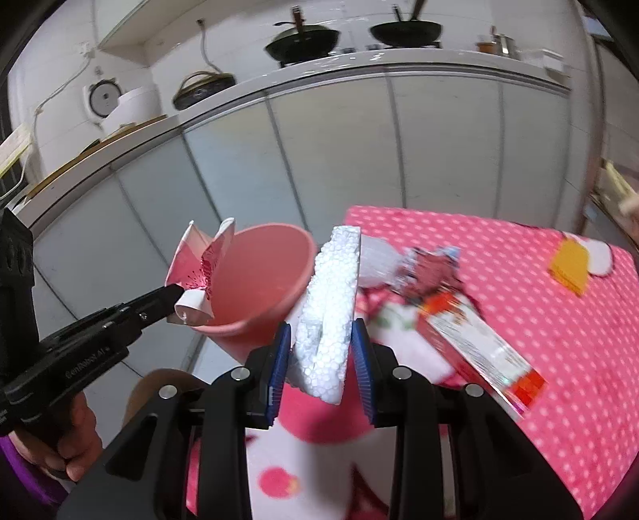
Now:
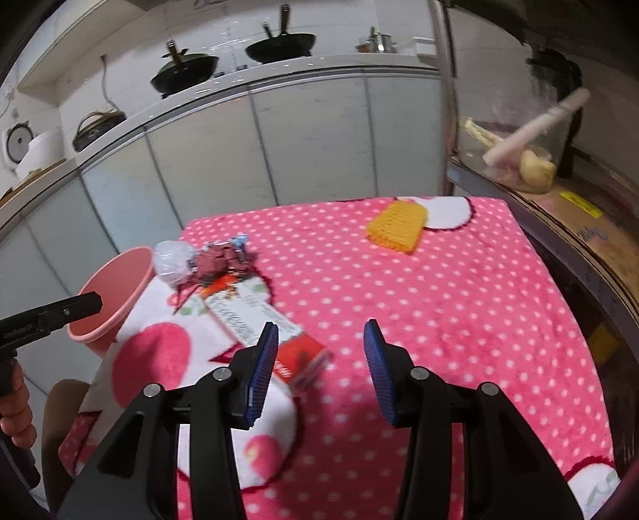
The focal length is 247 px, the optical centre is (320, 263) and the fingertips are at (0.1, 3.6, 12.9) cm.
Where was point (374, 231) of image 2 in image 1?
[555, 267]
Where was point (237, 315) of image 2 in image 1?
[473, 345]
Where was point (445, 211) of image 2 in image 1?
[597, 256]
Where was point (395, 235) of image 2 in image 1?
[569, 274]
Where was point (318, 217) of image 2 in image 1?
[503, 238]
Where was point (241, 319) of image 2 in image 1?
[478, 350]
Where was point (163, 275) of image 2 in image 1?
[359, 276]
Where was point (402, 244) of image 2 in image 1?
[575, 285]
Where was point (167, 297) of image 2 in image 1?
[354, 300]
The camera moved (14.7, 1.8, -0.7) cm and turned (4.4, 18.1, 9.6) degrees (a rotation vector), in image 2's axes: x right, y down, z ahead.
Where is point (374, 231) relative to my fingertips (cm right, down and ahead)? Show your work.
In image 1: (555, 267)
Lens distortion: too large to triangulate
Depth ≈ 27.4 cm
Right of the camera ≈ 6.1 cm
Down from the camera ≈ -3.7 cm
From the fingertips = (right, down, depth) - fingertips = (6.1, -3.7, 27.4) - (0.1, 3.6, 12.9) = (6.0, -7.3, 14.5) cm
Would the fingertips close on that exact spot? no
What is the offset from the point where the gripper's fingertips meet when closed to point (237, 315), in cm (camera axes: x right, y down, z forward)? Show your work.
In image 1: (473, 345)
Lens distortion: too large to triangulate
Depth ≈ 19.7 cm
Right of the camera ≈ -7.0 cm
Down from the camera ≈ 4.4 cm
From the fingertips = (right, down, depth) - fingertips = (-7.0, 4.4, 19.7) - (0.1, 3.6, 12.9) = (-7.1, 0.8, 6.8) cm
Would the fingertips close on that exact spot? no
